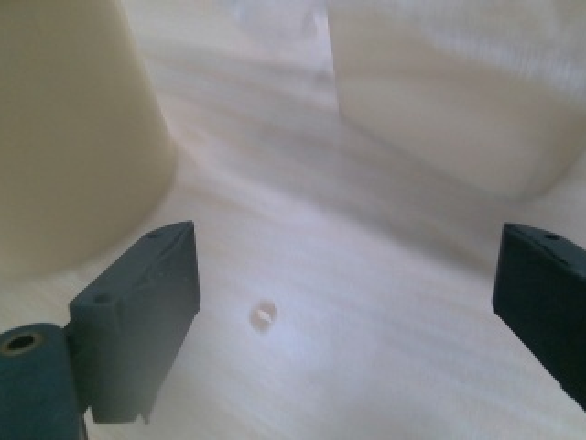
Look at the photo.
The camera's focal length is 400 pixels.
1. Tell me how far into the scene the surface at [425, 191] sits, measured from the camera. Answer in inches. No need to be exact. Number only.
9
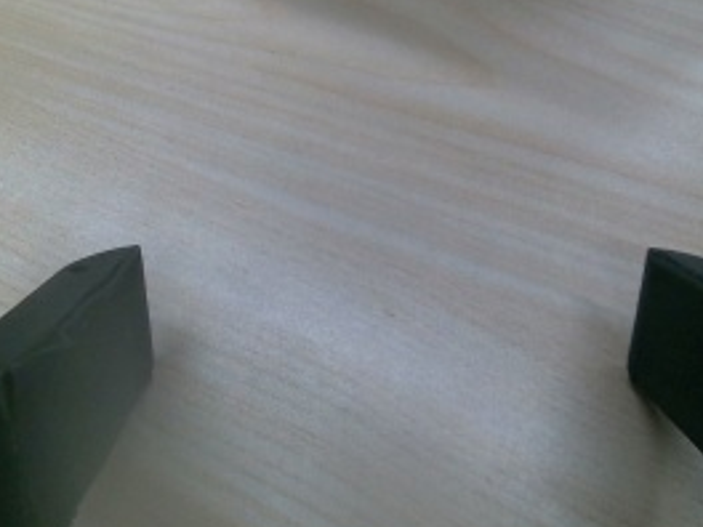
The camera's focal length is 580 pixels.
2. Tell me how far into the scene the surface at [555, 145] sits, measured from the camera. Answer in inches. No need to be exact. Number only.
5
